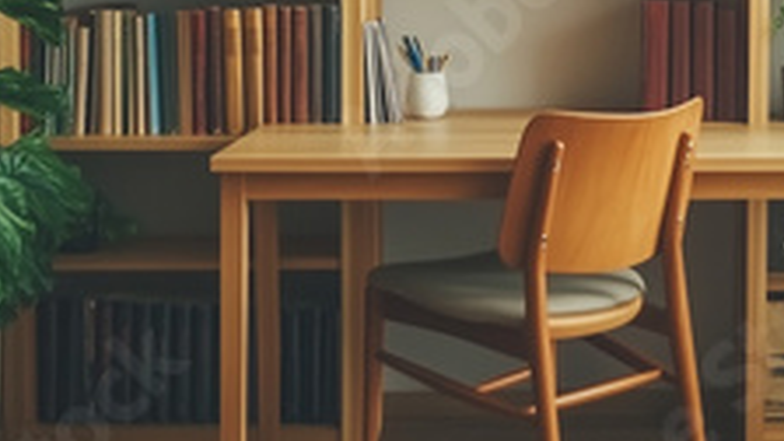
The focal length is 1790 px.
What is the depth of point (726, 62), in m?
4.137
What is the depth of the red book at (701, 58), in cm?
414.1
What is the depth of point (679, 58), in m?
4.141
